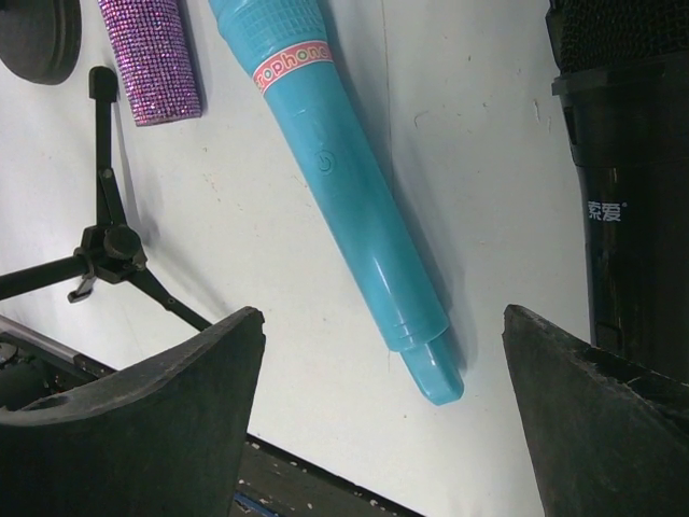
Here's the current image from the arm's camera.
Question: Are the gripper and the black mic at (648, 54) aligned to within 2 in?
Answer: no

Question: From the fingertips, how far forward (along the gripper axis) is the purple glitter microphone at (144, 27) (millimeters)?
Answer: 167 mm

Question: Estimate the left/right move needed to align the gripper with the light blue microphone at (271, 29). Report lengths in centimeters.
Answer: left 4.6 cm

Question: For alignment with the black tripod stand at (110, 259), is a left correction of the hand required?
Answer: yes

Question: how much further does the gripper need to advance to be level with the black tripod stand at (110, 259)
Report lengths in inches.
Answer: 4.6 in

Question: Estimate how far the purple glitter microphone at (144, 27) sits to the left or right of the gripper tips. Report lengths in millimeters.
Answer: left 126 mm

